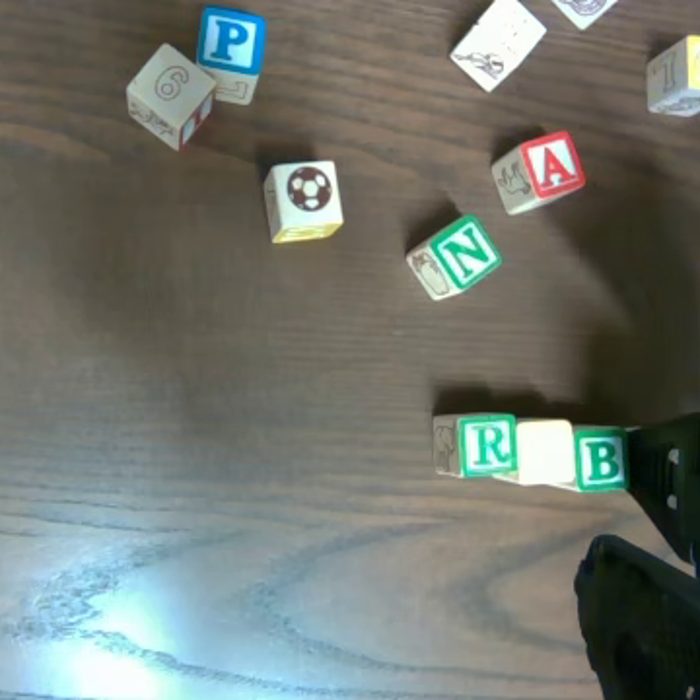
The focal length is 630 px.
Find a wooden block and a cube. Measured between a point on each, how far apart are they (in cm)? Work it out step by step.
Wooden block: pixel (452, 261), depth: about 30.5 cm
Cube: pixel (172, 90), depth: about 28.9 cm
Gap across the image: about 15.3 cm
Depth gap = 30.5 - 28.9 = 1.6 cm
Distance = sqrt(gap across the image^2 + depth gap^2) = sqrt(15.3^2 + 1.6^2) = 15.4 cm
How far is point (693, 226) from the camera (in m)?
0.365
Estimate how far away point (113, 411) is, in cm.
30.3
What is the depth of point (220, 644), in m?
0.304
